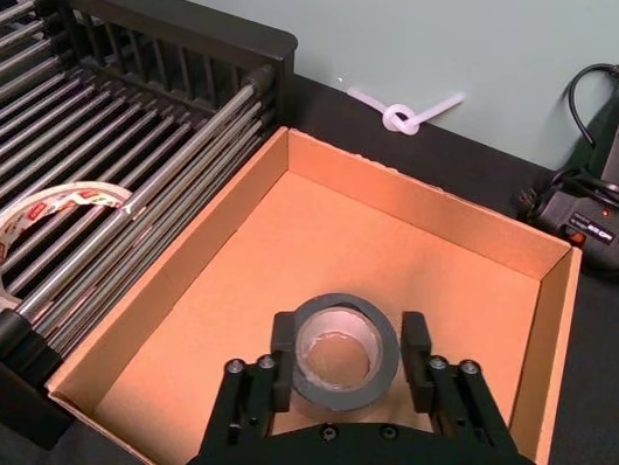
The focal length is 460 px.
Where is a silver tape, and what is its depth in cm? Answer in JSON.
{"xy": [347, 316], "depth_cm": 24.3}
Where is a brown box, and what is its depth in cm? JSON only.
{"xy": [313, 220], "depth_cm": 31.2}
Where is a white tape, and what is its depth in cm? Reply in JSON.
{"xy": [22, 214], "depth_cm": 27.3}
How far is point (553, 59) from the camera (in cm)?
30.2
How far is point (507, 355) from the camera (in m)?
0.26
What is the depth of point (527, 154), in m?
0.36
